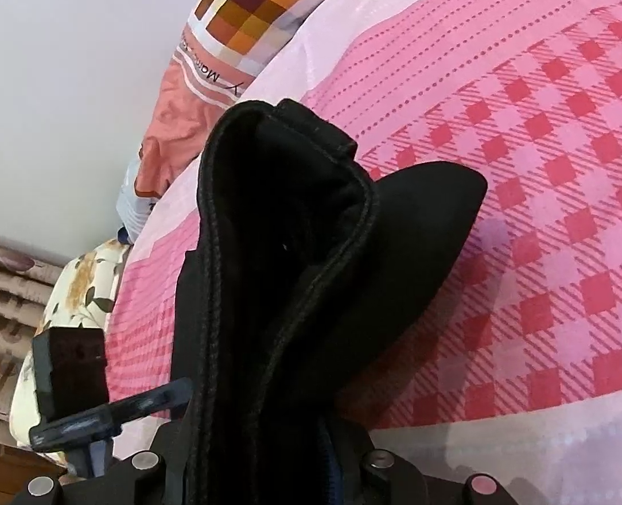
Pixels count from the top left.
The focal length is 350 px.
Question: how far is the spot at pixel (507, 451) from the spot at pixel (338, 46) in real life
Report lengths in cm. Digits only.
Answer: 34.8

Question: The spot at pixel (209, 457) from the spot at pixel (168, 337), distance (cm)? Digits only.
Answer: 37.6

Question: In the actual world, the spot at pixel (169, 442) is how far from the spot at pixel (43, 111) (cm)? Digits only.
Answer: 87.1

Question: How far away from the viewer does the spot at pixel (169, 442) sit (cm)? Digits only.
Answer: 7.7

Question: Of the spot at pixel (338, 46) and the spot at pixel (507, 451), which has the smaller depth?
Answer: spot at pixel (507, 451)

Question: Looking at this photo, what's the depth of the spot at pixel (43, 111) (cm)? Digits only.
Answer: 60.2

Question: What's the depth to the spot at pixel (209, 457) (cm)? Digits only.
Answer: 6.5

